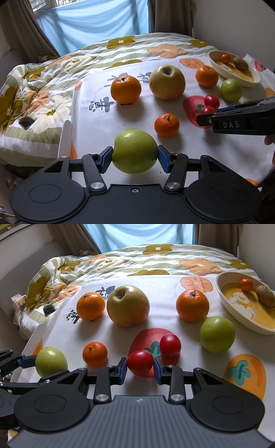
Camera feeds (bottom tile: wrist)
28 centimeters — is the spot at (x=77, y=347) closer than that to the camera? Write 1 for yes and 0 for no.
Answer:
1
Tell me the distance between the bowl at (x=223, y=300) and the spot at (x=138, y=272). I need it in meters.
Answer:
Estimated: 0.661 meters.
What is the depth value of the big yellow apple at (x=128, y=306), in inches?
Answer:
It's roughly 7.6 inches from the lens.
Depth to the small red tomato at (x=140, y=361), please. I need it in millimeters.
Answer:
I'd say 132 millimeters.
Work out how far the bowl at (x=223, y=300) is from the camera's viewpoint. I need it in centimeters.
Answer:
19.3 centimeters from the camera.
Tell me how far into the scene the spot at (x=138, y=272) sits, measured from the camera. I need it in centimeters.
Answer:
Roughly 75.5 centimeters.
